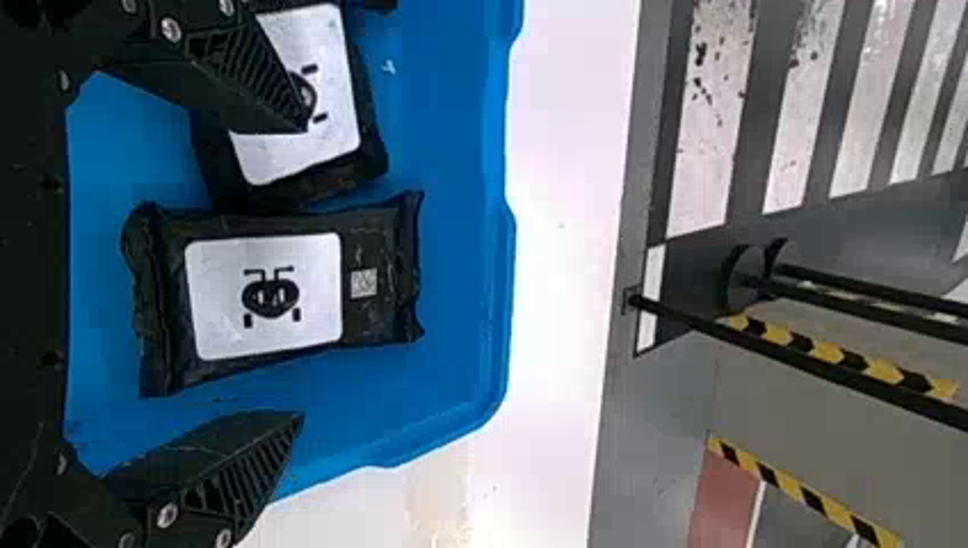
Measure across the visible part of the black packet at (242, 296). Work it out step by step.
Actual size ≈ 13.2 cm
Edges: (135, 301), (418, 288)
Size in pixels = sqrt((418 - 135)^2 + (301 - 288)^2) = 283 px
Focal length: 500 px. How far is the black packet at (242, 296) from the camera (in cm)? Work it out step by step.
Depth = focal length * actual size / size in pixels = 500 * 13.2 / 283 = 23.3 cm
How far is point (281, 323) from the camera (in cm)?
23.0
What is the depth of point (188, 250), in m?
0.202
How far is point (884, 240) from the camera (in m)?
3.423
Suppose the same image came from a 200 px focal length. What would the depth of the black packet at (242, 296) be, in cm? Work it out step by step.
Depth = focal length * actual size / size in pixels = 200 * 13.2 / 283 = 9.3 cm
